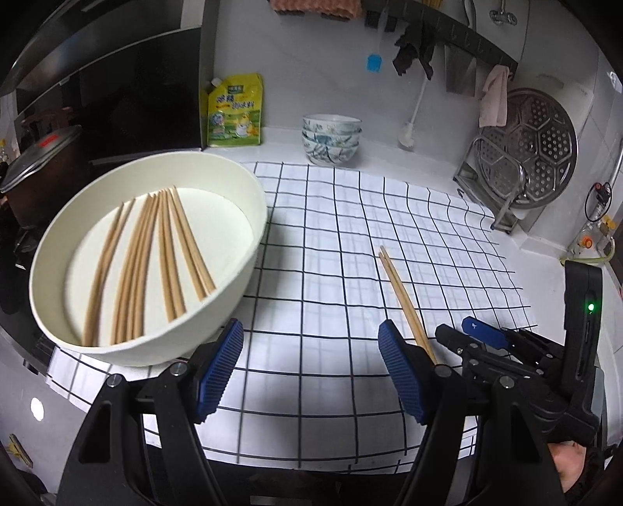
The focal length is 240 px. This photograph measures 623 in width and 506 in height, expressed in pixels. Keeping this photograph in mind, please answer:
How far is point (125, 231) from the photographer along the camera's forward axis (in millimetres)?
240

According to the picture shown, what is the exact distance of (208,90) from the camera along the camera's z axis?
39.1cm

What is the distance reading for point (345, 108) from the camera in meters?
0.463

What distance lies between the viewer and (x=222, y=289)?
15.0 cm

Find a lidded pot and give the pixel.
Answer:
(35, 155)

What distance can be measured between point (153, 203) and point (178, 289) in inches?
6.45

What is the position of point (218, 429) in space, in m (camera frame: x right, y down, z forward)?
(-0.074, 0.134, 0.144)

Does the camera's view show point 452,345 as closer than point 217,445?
No

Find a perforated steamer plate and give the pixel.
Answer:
[534,148]

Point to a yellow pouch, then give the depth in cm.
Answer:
(233, 113), 44.0 cm

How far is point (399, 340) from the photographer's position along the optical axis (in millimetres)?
97

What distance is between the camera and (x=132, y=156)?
428 mm

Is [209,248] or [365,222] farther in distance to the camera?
[365,222]

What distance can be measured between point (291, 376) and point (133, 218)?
11.12 inches

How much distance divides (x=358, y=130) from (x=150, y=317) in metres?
0.445

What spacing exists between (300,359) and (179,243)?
0.180 metres

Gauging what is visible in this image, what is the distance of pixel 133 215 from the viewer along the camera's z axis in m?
0.259

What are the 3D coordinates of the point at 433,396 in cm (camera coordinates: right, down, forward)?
(4.2, 4.7, 6.5)

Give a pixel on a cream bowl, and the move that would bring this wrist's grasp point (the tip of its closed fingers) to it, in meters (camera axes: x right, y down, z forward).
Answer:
[249,210], offset (-0.073, -0.094, 0.140)

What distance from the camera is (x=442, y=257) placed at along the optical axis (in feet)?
1.080

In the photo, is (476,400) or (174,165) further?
(174,165)
